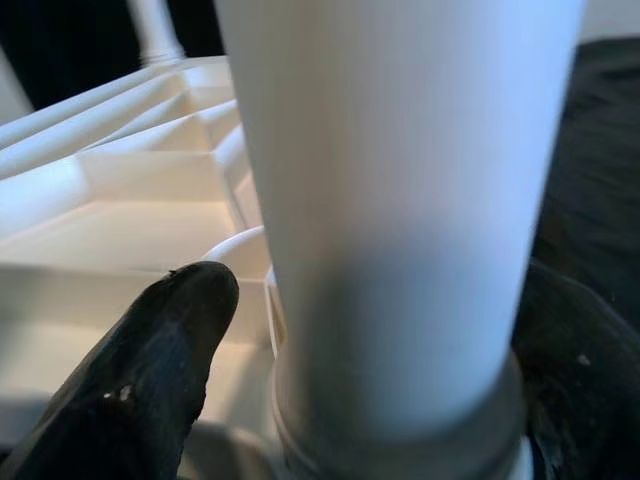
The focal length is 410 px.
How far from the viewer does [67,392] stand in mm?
58

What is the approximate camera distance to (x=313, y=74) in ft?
0.15

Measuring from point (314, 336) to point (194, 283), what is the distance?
3.2 centimetres

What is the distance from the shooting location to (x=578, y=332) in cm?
6.4

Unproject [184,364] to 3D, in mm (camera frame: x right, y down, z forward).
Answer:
(-24, 22, 70)

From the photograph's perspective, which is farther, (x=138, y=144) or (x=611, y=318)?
(x=138, y=144)

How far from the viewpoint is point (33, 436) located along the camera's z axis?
5.5 centimetres

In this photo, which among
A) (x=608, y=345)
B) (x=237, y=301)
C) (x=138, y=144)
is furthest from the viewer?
(x=138, y=144)

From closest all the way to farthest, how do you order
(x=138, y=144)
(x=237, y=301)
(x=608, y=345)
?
(x=608, y=345)
(x=237, y=301)
(x=138, y=144)

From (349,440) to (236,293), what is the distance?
0.04 meters

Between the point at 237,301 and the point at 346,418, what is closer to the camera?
the point at 346,418

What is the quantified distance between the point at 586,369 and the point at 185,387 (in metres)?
0.07

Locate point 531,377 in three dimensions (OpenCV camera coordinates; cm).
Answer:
(3.7, 2.5, 7.0)

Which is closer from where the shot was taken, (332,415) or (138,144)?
(332,415)

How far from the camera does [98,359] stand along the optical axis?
0.202 feet

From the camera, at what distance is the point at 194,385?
0.07 m

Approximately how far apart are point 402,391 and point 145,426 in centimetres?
3.9

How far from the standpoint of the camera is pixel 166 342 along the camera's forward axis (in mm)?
67

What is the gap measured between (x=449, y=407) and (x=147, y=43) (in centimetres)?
55.6

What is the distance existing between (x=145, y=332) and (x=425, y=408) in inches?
1.81

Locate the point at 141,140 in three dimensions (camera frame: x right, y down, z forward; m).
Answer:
(-0.113, -0.060, 0.254)

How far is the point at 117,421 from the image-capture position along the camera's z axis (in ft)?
0.19

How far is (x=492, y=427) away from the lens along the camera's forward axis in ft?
0.22
